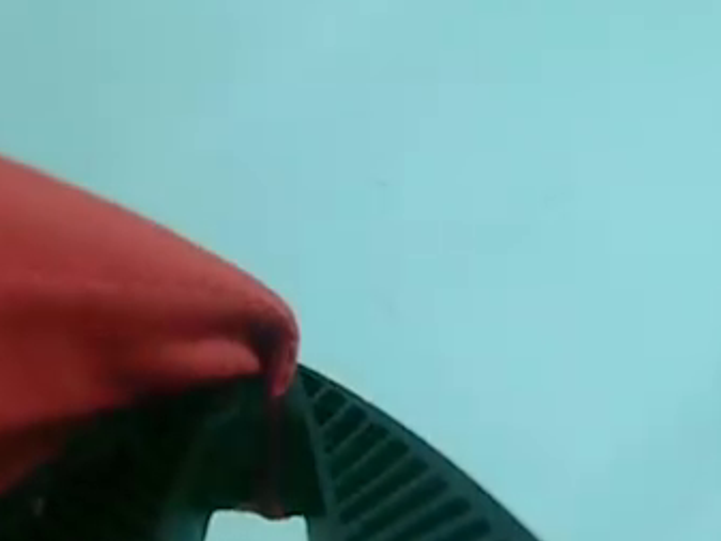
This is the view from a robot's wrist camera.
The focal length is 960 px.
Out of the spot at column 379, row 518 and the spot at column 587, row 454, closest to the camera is the spot at column 379, row 518.
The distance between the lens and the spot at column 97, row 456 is 10.4 cm.
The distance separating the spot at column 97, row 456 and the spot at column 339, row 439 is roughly 2.6 cm.
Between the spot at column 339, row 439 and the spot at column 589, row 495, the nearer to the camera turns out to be the spot at column 339, row 439.
